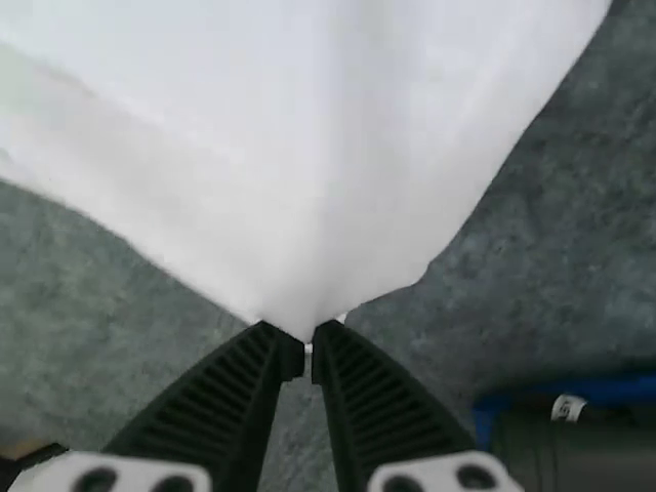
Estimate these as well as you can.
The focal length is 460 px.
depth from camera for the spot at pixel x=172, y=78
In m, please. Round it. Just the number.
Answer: 0.15
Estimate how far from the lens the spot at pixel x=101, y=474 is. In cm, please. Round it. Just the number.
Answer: 7
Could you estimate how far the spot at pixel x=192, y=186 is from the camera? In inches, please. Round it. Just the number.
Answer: 6
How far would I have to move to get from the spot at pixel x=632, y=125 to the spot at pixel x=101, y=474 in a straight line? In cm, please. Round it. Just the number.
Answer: 17
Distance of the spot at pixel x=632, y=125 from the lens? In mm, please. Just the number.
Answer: 146
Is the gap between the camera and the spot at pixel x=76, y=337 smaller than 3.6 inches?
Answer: No
